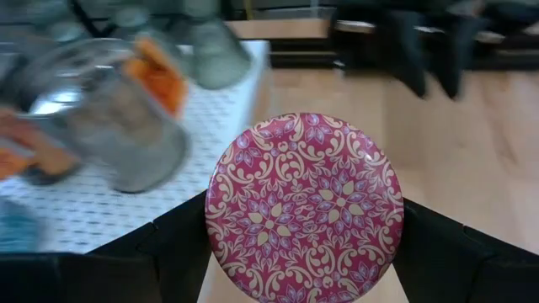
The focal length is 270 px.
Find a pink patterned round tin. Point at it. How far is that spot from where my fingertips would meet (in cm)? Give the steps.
Where the fingertips would meet: at (297, 202), depth ≈ 11.0 cm
Pink patterned round tin: at (305, 206), depth ≈ 8.4 cm
Forward = object depth - fingertip depth = 8.4 - 11.0 = -2.6 cm
Right of the fingertips ≈ 0.0 cm
Down from the fingertips ≈ -0.3 cm
Distance = sqrt(forward^2 + right^2 + down^2) = sqrt((-2.6)^2 + 0.0^2 + (-0.3)^2) = 2.6 cm
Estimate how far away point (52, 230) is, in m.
0.21
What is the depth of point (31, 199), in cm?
23.4
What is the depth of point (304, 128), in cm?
8.3
